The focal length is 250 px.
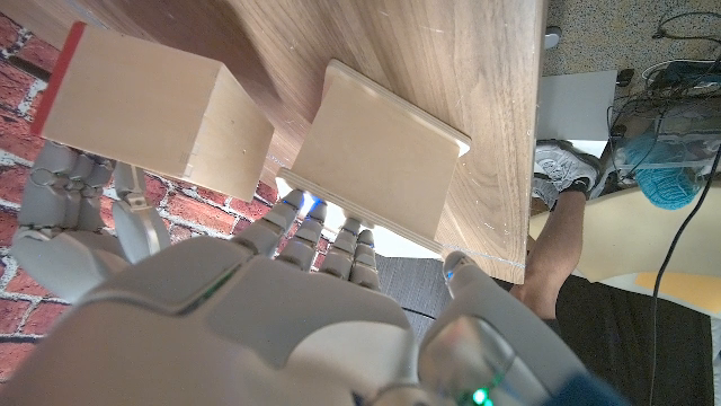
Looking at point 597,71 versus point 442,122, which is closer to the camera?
point 442,122

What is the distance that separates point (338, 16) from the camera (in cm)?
18.5

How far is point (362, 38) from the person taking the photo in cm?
19.3

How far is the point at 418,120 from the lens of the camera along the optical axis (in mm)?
234

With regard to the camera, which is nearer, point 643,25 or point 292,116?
point 292,116

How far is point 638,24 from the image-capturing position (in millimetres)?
838

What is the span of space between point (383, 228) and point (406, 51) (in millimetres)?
125

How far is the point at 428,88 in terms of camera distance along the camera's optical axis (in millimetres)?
211

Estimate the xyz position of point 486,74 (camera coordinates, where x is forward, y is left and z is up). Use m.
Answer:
(0.181, -0.087, 0.090)

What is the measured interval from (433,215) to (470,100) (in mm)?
92

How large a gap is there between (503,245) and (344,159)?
394 millimetres

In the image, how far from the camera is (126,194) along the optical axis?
0.223 meters

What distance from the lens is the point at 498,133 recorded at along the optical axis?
0.228 meters

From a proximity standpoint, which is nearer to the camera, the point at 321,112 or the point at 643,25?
the point at 321,112

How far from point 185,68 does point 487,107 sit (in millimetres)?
235

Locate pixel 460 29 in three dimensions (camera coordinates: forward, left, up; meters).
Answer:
(0.161, -0.061, 0.107)

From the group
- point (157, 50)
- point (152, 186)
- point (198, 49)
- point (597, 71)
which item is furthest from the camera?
point (597, 71)

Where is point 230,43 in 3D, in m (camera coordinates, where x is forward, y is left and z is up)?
(0.255, 0.136, 0.157)

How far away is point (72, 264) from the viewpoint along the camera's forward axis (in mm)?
213

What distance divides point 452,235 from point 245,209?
61.8cm

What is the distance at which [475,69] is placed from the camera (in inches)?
7.08

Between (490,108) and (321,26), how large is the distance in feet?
0.485

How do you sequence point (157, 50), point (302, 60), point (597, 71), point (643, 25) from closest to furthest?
1. point (157, 50)
2. point (302, 60)
3. point (643, 25)
4. point (597, 71)
